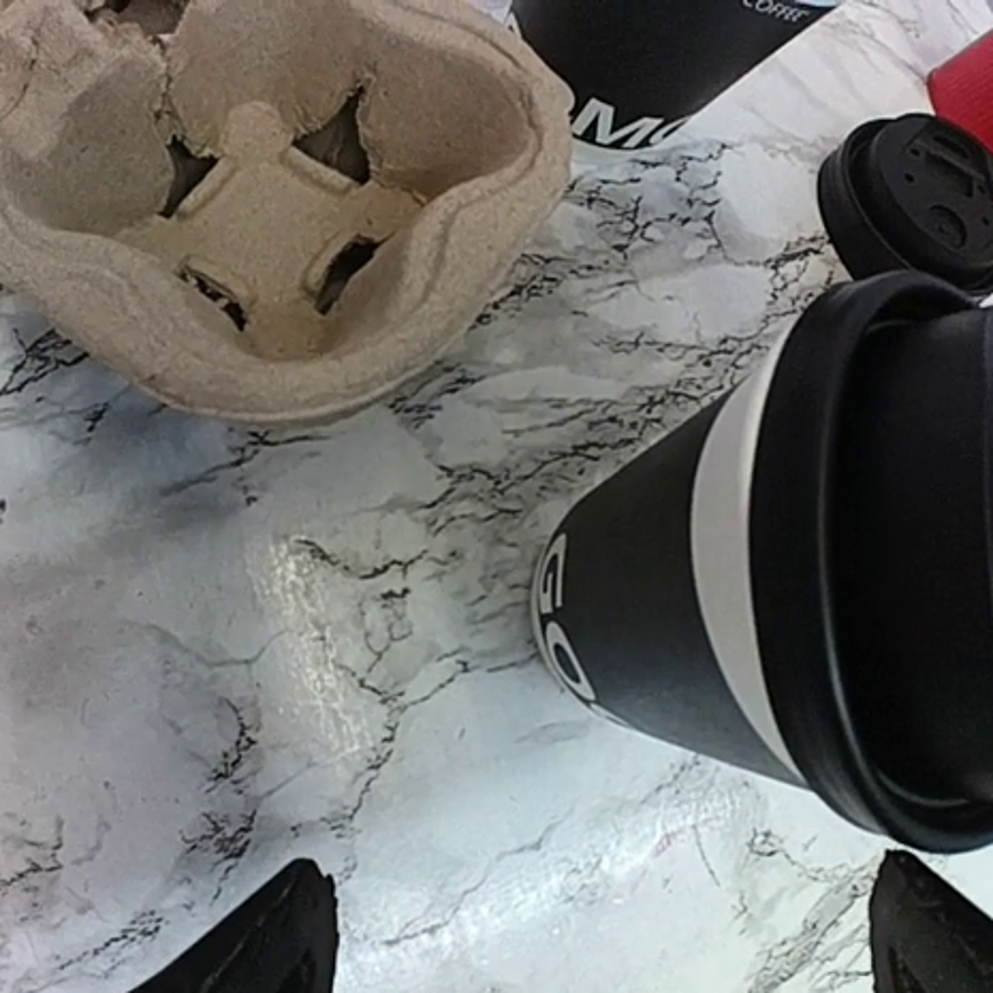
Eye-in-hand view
If the brown pulp cup carrier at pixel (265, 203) were reflected across the gripper in the camera view, which side of the gripper would it end up on, left or right? Answer: Right
If a loop walks image rows from top to bottom, which of the black lid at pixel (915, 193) or the black-lidded black paper cup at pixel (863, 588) does it hit first? Answer: The black lid
If pixel rows were numbered from the bottom of the photo upward, which of the brown pulp cup carrier or the black-lidded black paper cup would sit on a higher-numbered row? Answer: The brown pulp cup carrier
Looking from the camera, on which side of the brown pulp cup carrier would you find the black lid, right or left? Answer: Right
Which direction, right or left, do you sweep the black lid to get it closer to the gripper, as the camera sees it? Answer: Left
